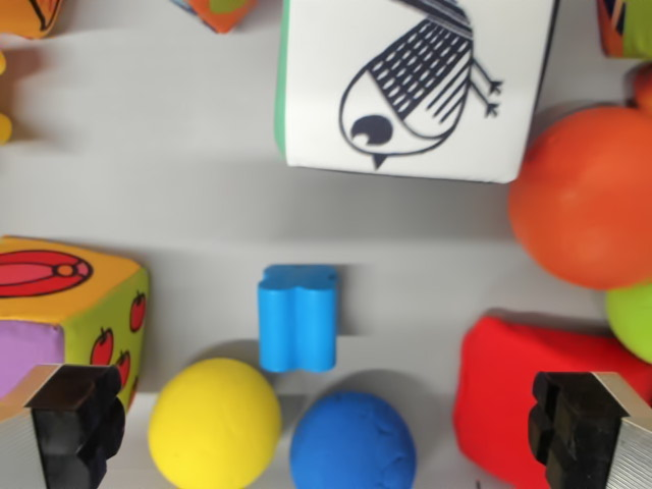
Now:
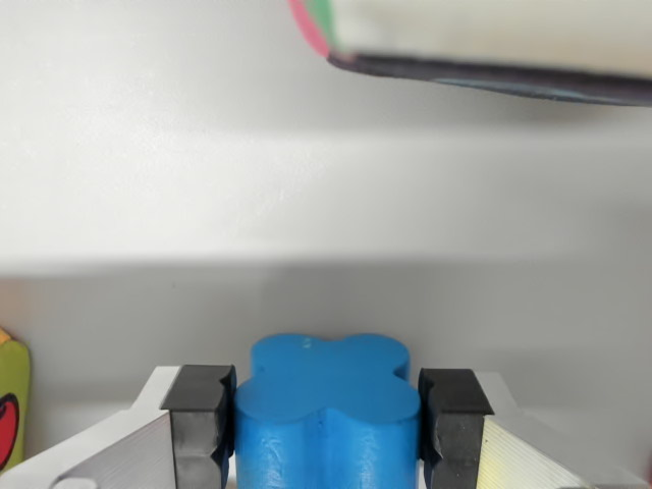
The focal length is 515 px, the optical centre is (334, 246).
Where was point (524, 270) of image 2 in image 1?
[394, 233]
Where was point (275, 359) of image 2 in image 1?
[273, 273]
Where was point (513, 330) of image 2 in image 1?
[391, 263]
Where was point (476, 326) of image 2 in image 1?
[372, 261]
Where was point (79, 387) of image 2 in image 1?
[174, 292]
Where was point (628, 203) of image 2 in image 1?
[441, 201]
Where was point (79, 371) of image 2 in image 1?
[174, 284]
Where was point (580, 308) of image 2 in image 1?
[422, 252]
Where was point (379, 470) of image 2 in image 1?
[316, 312]
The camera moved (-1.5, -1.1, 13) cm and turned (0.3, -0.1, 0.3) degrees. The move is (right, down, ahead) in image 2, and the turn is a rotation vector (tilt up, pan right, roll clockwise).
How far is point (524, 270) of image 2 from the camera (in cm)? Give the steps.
Match in image 1: (394, 233)
Lens distortion: small
Without the rotation = (394, 233) rotated by (-0.3, 0.1, -0.3) degrees = (395, 235)
Parallax in x = 395 - 524 = -129 px
Pixels from centre = 395 - 334 = 61 px
Depth = (focal length * move right - pixels from centre * move ahead) / parallax = (515 * (-1.5) - 61 * 13) / (-129) = (-772.5 - 793) / (-129) = -1565.5 / (-129) = 12.1 cm
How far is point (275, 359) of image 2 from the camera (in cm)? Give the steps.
Match in image 1: (273, 273)
Lens distortion: small
Without the rotation = (273, 273) rotated by (-0.3, 0.1, -0.3) degrees = (274, 276)
Parallax in y = 276 - 359 = -83 px
Pixels from centre = 276 - 246 = 30 px
Depth = (focal length * move down - pixels from centre * move ahead) / parallax = (515 * (-1.1) - 30 * 13) / (-83) = (-566.5 - 390) / (-83) = -956.5 / (-83) = 11.5 cm
